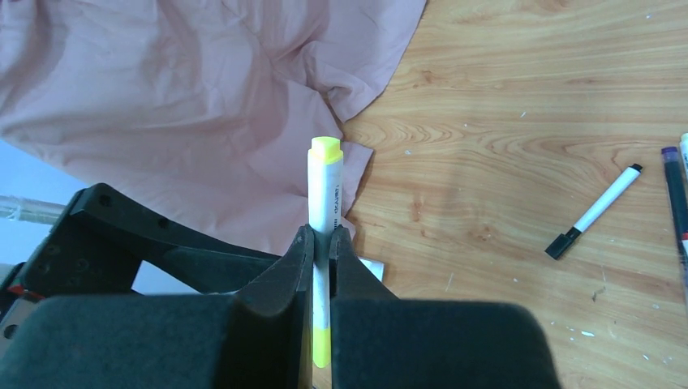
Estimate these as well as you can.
Prompt: How far from the camera would you say the point at [666, 292] is?
A: 0.269 meters
B: 0.166 meters
Response: A

Prompt: Please tell me whether the point at [651, 327] or the point at [35, 171] is farther from the camera.
A: the point at [651, 327]
B: the point at [35, 171]
Response: B

Prompt: Say the depth of the point at [58, 202].
A: 0.473 meters
B: 0.934 meters
Response: A

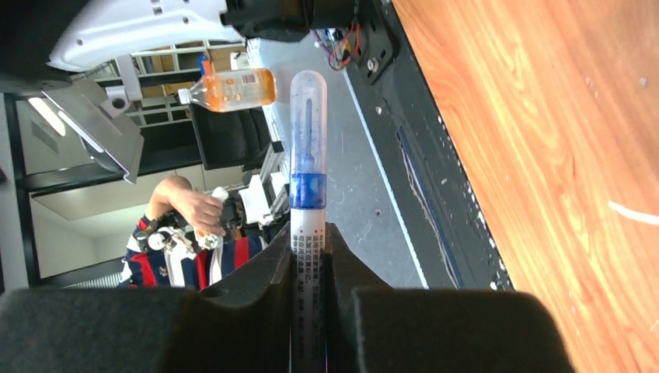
Prompt: How far from the camera would you say the point at [488, 61] is?
A: 0.177 meters
B: 0.251 meters
Response: B

Prompt: Please tell me whether the point at [111, 224] or the point at [459, 253] is farther from the camera.
A: the point at [459, 253]
B: the point at [111, 224]
Response: B

Prompt: Say the depth of the point at [172, 160].
A: 3.994 meters
B: 2.205 meters
Response: A

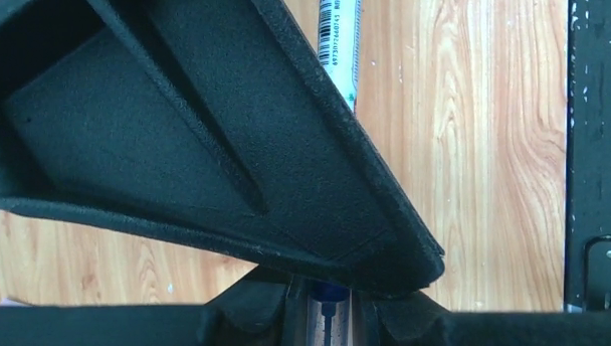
Prompt: How far from the camera would you say the point at [268, 109] is?
A: 0.393 meters
B: 0.179 meters
C: 0.081 meters
D: 0.037 meters
Response: C

Prompt: Please tell me whether the point at [316, 30] or the point at [142, 264] is farther from the camera.
A: the point at [316, 30]
B: the point at [142, 264]
Response: B

Prompt: Say the depth of the point at [195, 263].
A: 0.427 meters
B: 0.270 meters
Response: A

